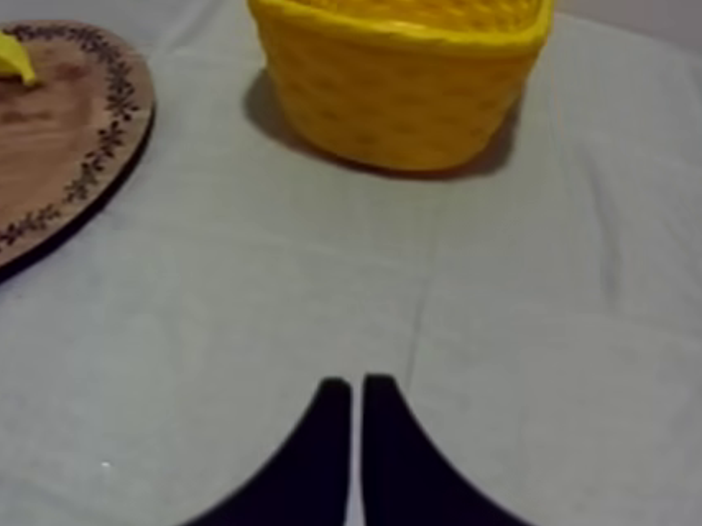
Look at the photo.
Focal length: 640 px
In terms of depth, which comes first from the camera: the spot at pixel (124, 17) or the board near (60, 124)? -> the board near (60, 124)
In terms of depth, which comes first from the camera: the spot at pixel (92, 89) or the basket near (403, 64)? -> the basket near (403, 64)
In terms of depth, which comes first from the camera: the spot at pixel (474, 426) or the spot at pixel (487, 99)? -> the spot at pixel (474, 426)
